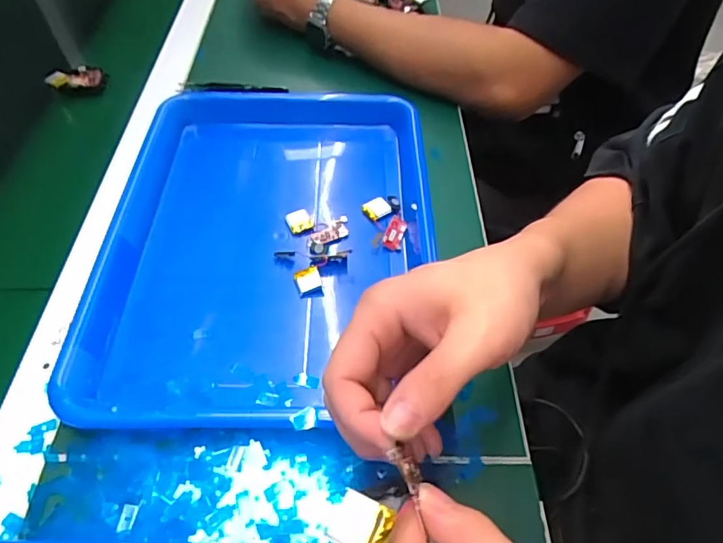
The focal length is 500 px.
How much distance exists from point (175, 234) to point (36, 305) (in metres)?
1.008

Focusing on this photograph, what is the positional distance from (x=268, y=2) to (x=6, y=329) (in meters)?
1.035

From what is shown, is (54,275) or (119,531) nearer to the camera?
(119,531)

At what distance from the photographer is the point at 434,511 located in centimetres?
19.4

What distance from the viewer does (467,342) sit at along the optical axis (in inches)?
8.46

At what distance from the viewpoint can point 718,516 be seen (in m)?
0.247

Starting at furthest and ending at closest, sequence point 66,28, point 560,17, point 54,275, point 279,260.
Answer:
point 54,275 > point 66,28 > point 560,17 > point 279,260

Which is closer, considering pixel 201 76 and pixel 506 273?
pixel 506 273

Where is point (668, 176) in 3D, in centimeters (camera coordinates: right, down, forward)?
(19.7, -6.1, 31.8)

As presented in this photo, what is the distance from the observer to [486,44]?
474mm

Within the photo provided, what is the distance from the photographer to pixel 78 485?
0.297m

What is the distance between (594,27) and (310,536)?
0.477m

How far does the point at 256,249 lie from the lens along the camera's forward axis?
410 millimetres

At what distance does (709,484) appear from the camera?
25.2cm

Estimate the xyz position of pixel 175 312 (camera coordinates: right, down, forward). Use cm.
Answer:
(-13.9, 3.1, 37.0)

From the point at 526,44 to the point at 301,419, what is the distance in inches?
15.63

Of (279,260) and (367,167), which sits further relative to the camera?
(367,167)

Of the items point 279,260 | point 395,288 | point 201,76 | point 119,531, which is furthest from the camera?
point 201,76

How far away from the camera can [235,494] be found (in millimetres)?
293

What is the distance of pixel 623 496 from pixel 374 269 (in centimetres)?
22.8

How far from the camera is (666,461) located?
0.280m

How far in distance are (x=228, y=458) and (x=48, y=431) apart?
4.60 inches

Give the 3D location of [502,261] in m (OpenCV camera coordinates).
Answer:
(0.071, -0.005, 0.250)
